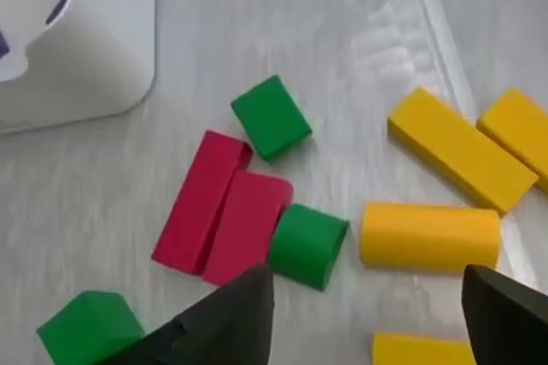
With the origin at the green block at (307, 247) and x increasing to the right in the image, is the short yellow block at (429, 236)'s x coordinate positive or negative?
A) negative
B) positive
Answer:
B
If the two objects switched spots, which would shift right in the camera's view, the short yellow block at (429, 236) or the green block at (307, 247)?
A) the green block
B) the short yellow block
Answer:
A
